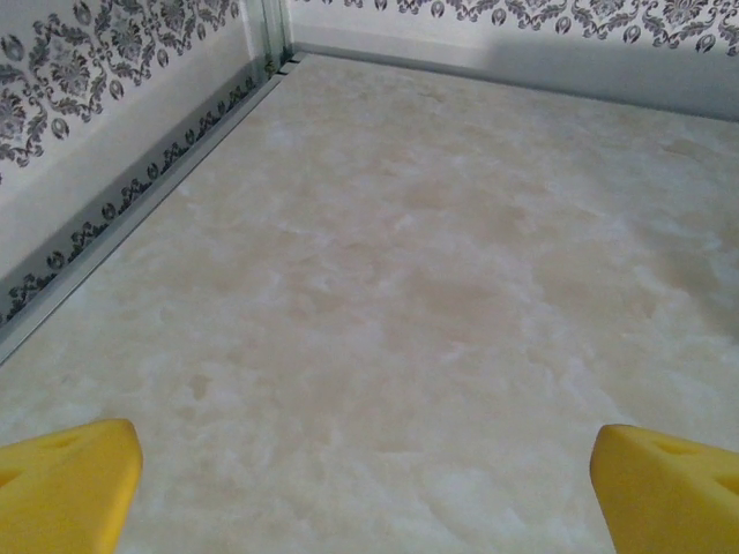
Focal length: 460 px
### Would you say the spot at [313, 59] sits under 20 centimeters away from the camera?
no

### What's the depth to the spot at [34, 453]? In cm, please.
7.5

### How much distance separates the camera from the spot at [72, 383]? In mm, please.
238

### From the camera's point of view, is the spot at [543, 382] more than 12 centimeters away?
yes

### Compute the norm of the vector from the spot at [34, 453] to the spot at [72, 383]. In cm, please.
19.2

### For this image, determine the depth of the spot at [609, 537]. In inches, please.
7.4

